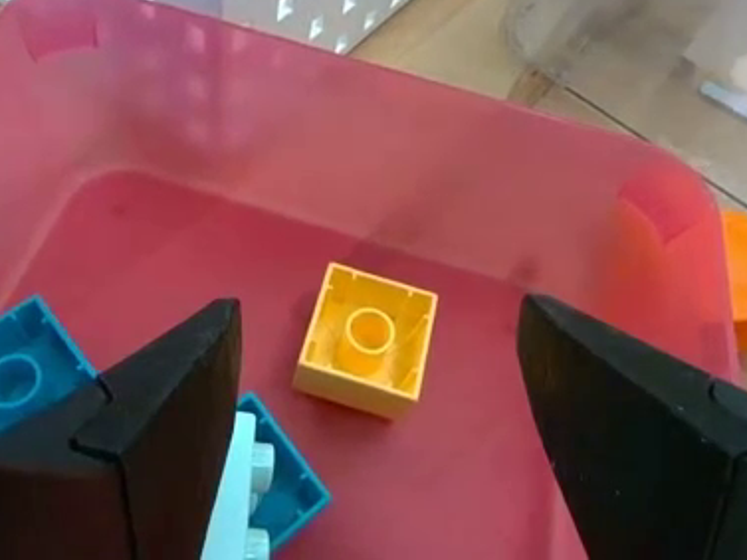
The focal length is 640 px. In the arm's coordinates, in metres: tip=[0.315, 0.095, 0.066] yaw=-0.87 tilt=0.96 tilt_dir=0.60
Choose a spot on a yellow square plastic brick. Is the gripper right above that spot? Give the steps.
Yellow square plastic brick: at (363, 355)
Spot straight below the gripper: (322, 446)
Gap right in the image ≈ 0.008 m
Gap up in the image ≈ 0.017 m
Image right, in the arm's axes = (cos(yaw), sin(yaw)) = (cos(-0.87), sin(-0.87)) = (0.645, -0.764)
Image up, in the arm's axes = (-sin(yaw), cos(yaw)) = (0.764, 0.645)
Move = gap right × image right + gap up × image up = 0.008 × (0.645, -0.764) + 0.017 × (0.764, 0.645) = (0.018, 0.005) m
Target = tip + move = (0.315, 0.095) + (0.018, 0.005) = (0.333, 0.100) m
Length of the move = √(0.018² + 0.005²) = 0.019 m
Lined up (within 0.02 m)? 0.019 < 0.02, so yes
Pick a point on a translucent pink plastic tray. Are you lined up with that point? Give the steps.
Translucent pink plastic tray: at (147, 157)
Spot straight below the gripper: (322, 446)
Gap right in the image ≈ -0.060 m
Gap up in the image ≈ 0.090 m
Image right, in the arm's axes = (cos(yaw), sin(yaw)) = (cos(-0.87), sin(-0.87)) = (0.645, -0.764)
Image up, in the arm's axes = (-sin(yaw), cos(yaw)) = (0.764, 0.645)
Move = gap right × image right + gap up × image up = -0.060 × (0.645, -0.764) + 0.090 × (0.764, 0.645) = (0.030, 0.104) m
Target = tip + move = (0.315, 0.095) + (0.030, 0.104) = (0.345, 0.199) m
Length of the move = √(0.030² + 0.104²) = 0.108 m
Lined up (within 0.02 m)? 0.108 ≥ 0.02, so no
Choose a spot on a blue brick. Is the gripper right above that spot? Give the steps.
Blue brick: at (10, 371)
Spot straight below the gripper: (322, 446)
Gap right in the image ≈ -0.080 m
Gap up in the image ≈ 0.010 m
Image right, in the arm's axes = (cos(yaw), sin(yaw)) = (cos(-0.87), sin(-0.87)) = (0.645, -0.764)
Image up, in the arm's axes = (-sin(yaw), cos(yaw)) = (0.764, 0.645)
Move = gap right × image right + gap up × image up = -0.080 × (0.645, -0.764) + 0.010 × (0.764, 0.645) = (-0.044, 0.068) m
Target = tip + move = (0.315, 0.095) + (-0.044, 0.068) = (0.271, 0.163) m
Length of the move = √((-0.044)² + 0.068²) = 0.081 m
Lined up (within 0.02 m)? 0.081 ≥ 0.02, so no
